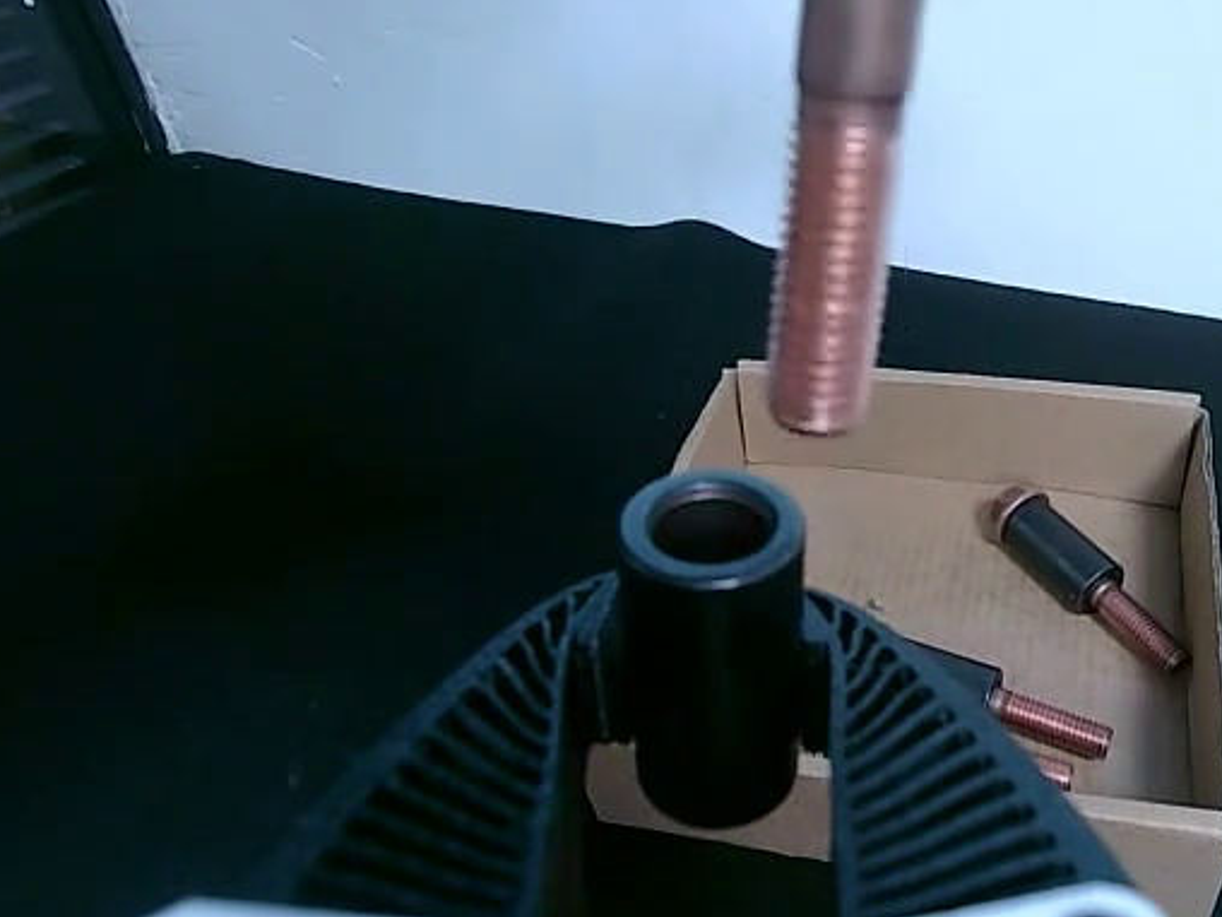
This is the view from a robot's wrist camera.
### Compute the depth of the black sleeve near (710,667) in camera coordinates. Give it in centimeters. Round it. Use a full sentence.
From the viewpoint of this photo, the black sleeve near (710,667) is 11 centimeters away.

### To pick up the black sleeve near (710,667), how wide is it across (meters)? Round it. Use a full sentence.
For the black sleeve near (710,667), the width is 0.02 meters.

